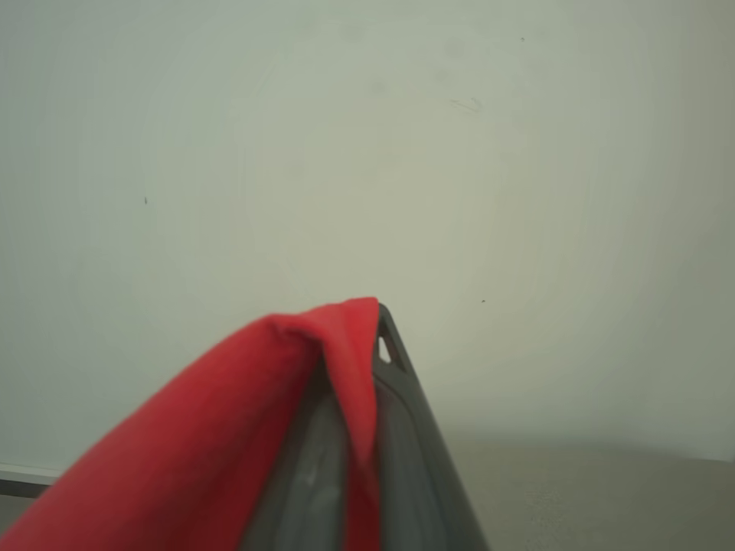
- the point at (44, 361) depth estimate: 535 millimetres.
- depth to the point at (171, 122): 450 millimetres.
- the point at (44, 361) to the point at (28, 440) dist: 162 millimetres.
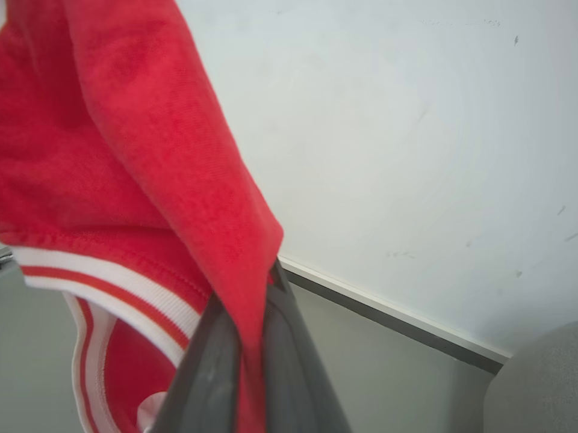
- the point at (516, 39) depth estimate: 405 millimetres.
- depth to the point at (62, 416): 448 millimetres.
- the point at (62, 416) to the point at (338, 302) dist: 619 millimetres.
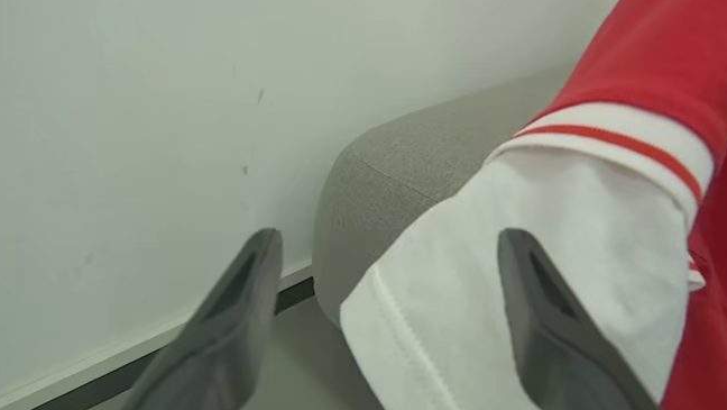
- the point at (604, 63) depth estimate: 179 millimetres.
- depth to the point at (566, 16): 1073 millimetres.
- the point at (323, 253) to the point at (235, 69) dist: 236 millimetres.
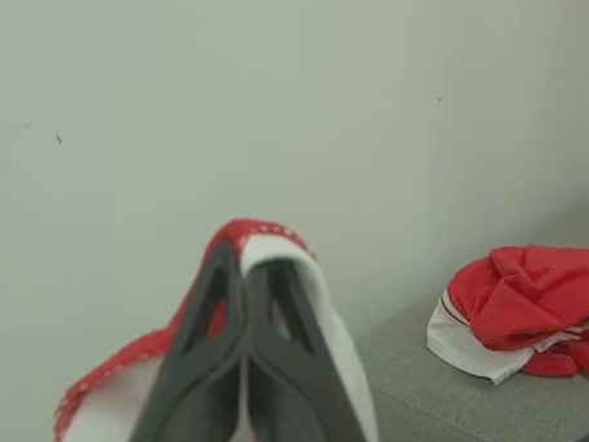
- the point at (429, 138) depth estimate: 928 millimetres.
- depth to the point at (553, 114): 1155 millimetres.
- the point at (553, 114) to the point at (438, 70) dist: 354 millimetres.
